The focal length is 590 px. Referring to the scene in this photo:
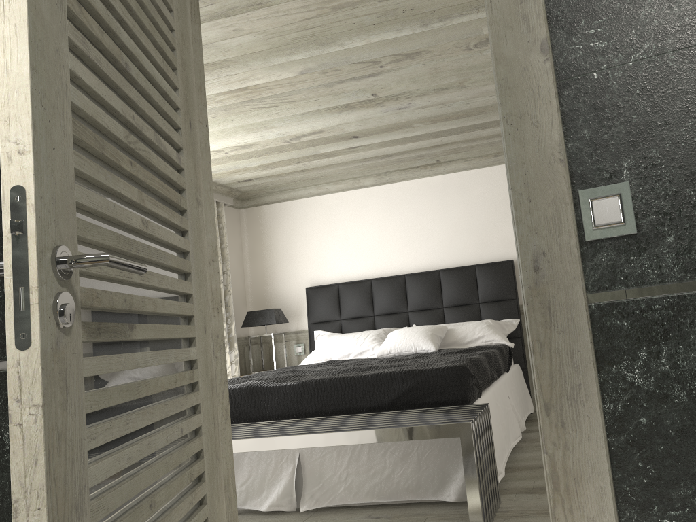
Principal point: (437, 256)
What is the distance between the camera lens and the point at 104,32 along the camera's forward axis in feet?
4.38

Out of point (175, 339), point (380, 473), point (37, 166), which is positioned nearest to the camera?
point (37, 166)

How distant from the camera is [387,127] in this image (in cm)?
520

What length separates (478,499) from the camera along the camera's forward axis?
282cm

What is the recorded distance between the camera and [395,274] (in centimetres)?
672

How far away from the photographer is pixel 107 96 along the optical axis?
4.33ft

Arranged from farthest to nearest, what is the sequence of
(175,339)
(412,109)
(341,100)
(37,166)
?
1. (412,109)
2. (341,100)
3. (175,339)
4. (37,166)

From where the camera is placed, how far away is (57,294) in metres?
1.01

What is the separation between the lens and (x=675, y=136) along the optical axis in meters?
1.41

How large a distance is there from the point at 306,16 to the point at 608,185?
2418 mm

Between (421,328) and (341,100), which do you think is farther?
(421,328)

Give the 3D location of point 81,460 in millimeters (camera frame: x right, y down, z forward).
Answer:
(-625, 359, 1045)

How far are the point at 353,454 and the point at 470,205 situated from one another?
357 centimetres

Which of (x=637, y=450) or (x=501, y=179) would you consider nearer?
(x=637, y=450)

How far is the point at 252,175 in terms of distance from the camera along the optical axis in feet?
20.3

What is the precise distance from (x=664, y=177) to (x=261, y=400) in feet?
10.3

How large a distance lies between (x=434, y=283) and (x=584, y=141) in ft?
16.5

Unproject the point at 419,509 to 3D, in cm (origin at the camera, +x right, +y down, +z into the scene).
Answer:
(-10, 146, 342)

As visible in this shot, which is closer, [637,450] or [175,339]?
[637,450]

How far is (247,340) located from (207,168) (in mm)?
5233

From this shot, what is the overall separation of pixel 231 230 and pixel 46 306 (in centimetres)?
631

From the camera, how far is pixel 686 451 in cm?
136

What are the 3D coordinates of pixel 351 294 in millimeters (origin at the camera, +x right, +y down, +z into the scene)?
(-960, 428, 6676)
